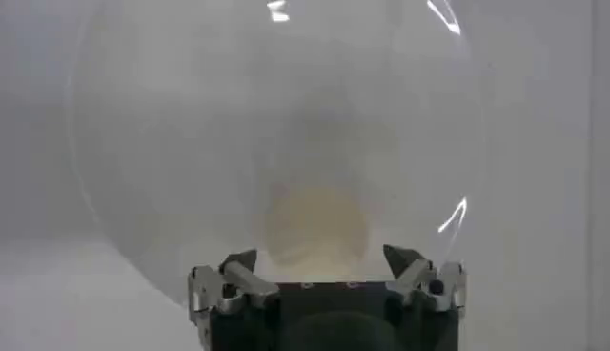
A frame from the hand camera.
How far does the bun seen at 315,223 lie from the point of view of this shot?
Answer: 25 cm
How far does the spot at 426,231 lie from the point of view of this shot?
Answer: 28 cm
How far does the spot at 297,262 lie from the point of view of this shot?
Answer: 25 cm
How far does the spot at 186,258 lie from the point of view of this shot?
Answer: 22 cm
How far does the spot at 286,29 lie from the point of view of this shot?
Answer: 24 cm
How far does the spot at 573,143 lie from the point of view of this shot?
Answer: 34 cm
